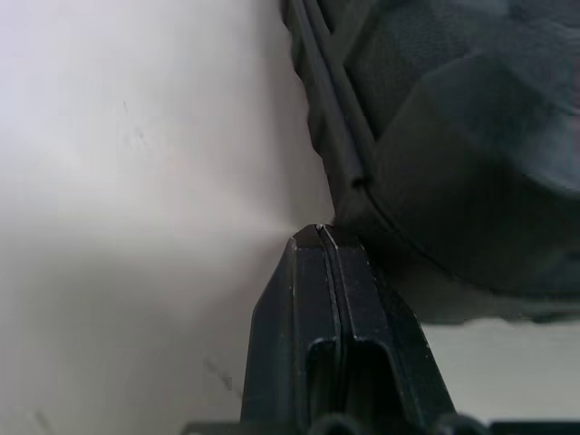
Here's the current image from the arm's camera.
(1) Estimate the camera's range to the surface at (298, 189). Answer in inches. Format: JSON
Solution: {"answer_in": 4.5}
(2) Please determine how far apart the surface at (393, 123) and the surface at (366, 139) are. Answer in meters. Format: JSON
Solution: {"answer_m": 0.011}
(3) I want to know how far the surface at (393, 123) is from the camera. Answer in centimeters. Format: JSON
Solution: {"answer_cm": 7.1}
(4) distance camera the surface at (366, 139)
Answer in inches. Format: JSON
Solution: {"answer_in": 3.2}
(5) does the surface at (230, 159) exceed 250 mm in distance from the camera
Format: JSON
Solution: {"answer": false}
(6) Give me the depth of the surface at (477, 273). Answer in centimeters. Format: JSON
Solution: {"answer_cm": 6.8}
